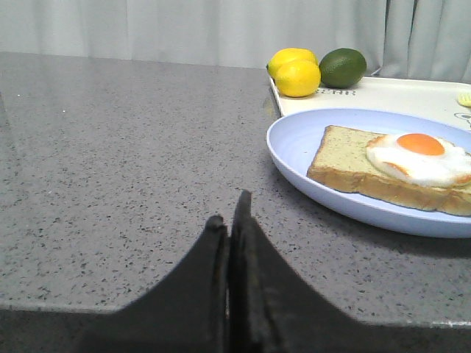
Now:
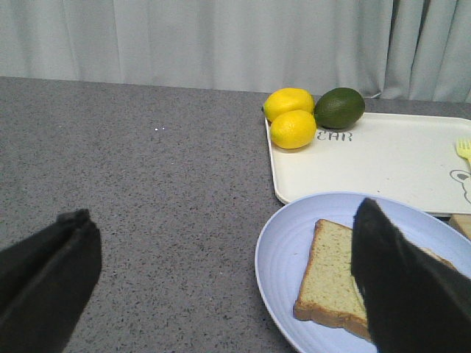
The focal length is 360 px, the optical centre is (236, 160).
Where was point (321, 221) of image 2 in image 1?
[330, 126]
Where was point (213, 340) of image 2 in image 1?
[226, 201]
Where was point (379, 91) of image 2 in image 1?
[379, 67]
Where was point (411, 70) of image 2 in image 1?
[409, 46]
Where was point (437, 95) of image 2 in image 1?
[435, 71]
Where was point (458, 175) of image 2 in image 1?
[462, 115]
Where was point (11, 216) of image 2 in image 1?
[20, 127]
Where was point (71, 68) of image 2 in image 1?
[82, 45]
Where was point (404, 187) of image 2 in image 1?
hidden
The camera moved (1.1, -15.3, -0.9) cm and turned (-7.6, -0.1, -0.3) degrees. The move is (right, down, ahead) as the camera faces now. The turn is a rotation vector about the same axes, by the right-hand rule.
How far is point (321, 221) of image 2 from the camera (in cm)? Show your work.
In image 1: (330, 126)
Lens distortion: small
With the camera's turn undone = (330, 126) rotated by (7.6, 0.1, 0.3) degrees = (333, 77)
Shift in y = 77 - 221 = -144 px
Pixels from centre = 77 - 160 = -83 px
Depth = (focal length × move down - pixels from centre × move ahead) / shift = (360 × (-15.3) - (-83) × (-0.9)) / (-144) = (-5508 - 74.7) / (-144) = -5582.7 / (-144) = 38.8 cm
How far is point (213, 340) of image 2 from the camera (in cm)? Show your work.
In image 1: (226, 201)
Lens distortion: small
With the camera's turn undone = (226, 201) rotated by (7.6, 0.1, 0.3) degrees = (227, 153)
Shift in y = 153 - 340 = -187 px
Pixels from centre = 153 - 160 = -7 px
Depth = (focal length × move down - pixels from centre × move ahead) / shift = (360 × (-15.3) - (-7) × (-0.9)) / (-187) = (-5508 - 6.3) / (-187) = -5514.3 / (-187) = 29.5 cm
